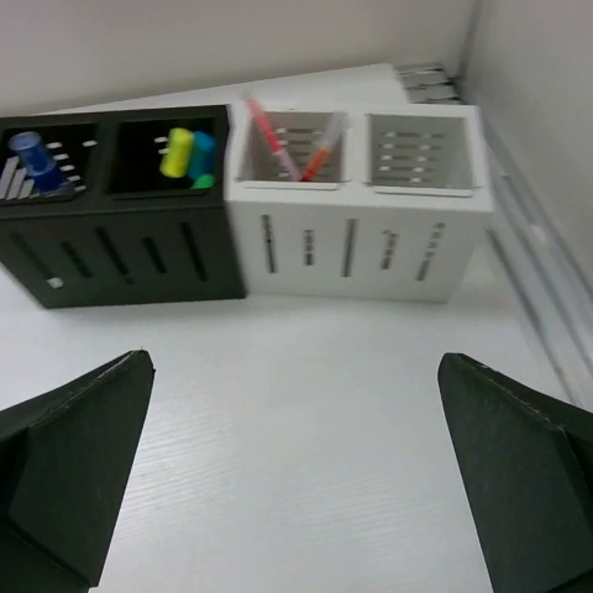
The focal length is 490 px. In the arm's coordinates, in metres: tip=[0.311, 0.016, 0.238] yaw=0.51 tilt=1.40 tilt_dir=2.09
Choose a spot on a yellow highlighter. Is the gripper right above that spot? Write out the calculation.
Yellow highlighter: at (174, 166)
Where the gripper would land: (304, 493)
Offset right in the picture ≈ -0.096 m
Offset up in the picture ≈ 0.219 m
Picture right, in the arm's axes = (cos(yaw), sin(yaw)) = (cos(0.51), sin(0.51)) = (0.873, 0.488)
Picture up, in the arm's axes = (-sin(yaw), cos(yaw)) = (-0.488, 0.873)
Move = offset right × picture right + offset up × picture up = -0.096 × (0.873, 0.488) + 0.219 × (-0.488, 0.873) = (-0.191, 0.144) m
Goal = tip + move = (0.311, 0.016) + (-0.191, 0.144) = (0.120, 0.160) m
Length of the move = √((-0.191)² + 0.144²) = 0.239 m
Lined up (within 0.02 m)? 0.239 ≥ 0.02, so no
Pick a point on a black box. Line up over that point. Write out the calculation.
Black box: at (132, 235)
Where the gripper would land: (304, 493)
Offset right in the picture ≈ -0.121 m
Offset up in the picture ≈ 0.158 m
Picture right, in the arm's axes = (cos(yaw), sin(yaw)) = (cos(0.51), sin(0.51)) = (0.873, 0.488)
Picture up, in the arm's axes = (-sin(yaw), cos(yaw)) = (-0.488, 0.873)
Move = offset right × picture right + offset up × picture up = -0.121 × (0.873, 0.488) + 0.158 × (-0.488, 0.873) = (-0.183, 0.079) m
Goal = tip + move = (0.311, 0.016) + (-0.183, 0.079) = (0.128, 0.095) m
Length of the move = √((-0.183)² + 0.079²) = 0.199 m
Lined up already (within 0.02 m)? 0.199 ≥ 0.02, so no
